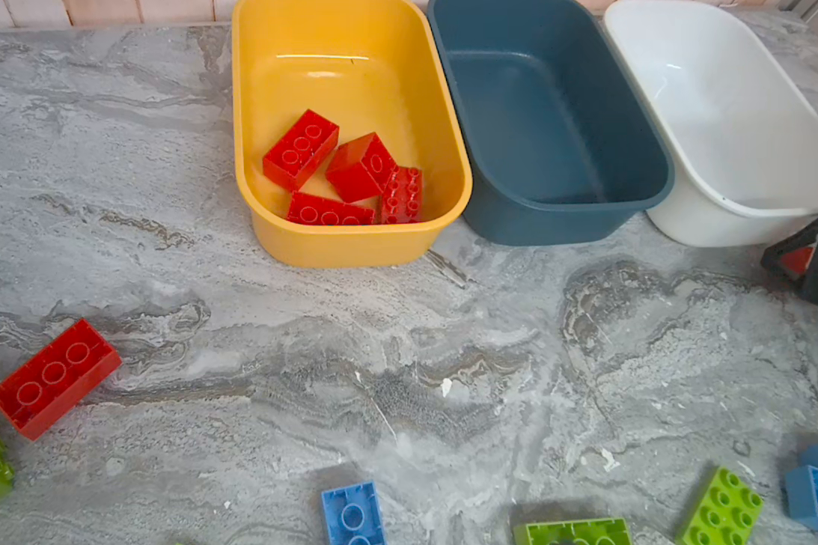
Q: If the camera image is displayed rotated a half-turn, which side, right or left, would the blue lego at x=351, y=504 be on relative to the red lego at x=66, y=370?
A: left
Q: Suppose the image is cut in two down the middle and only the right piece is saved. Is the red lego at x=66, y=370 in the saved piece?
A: no
